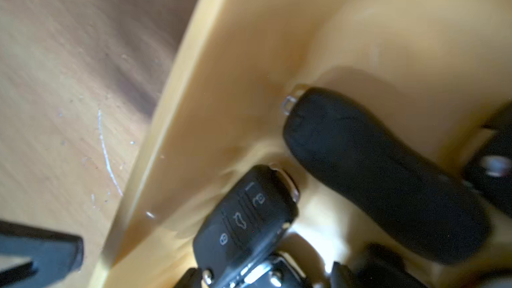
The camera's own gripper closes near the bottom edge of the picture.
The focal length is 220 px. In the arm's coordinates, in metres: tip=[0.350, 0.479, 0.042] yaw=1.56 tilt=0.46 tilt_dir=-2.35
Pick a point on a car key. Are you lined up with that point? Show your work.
Car key: pixel (244, 224)
Going straight down, the gripper lands at: (270, 261)
Error right in the picture ≈ -0.011 m
Error up in the picture ≈ 0.019 m
Picture right, in the arm's axes = (cos(yaw), sin(yaw)) = (cos(1.56), sin(1.56)) = (0.011, 1.000)
Picture up, in the arm's axes = (-sin(yaw), cos(yaw)) = (-1.000, 0.011)
Move = error right × picture right + error up × picture up = -0.011 × (0.011, 1.000) + 0.019 × (-1.000, 0.011) = (-0.019, -0.011) m
New position = tip + move = (0.350, 0.479) + (-0.019, -0.011) = (0.331, 0.468) m
Length of the move = √((-0.019)² + (-0.011)²) = 0.022 m
Lined up (within 0.02 m)? 0.022 ≥ 0.02, so no
